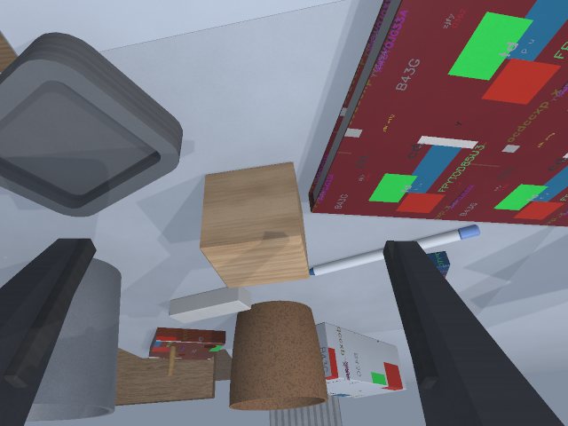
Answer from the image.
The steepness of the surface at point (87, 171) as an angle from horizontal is 0 deg.
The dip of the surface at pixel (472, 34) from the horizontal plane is 0 deg.
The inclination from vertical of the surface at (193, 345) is 88 deg.
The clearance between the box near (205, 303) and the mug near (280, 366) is 2.3 centimetres.
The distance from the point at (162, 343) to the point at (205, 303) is 11.0 centimetres.
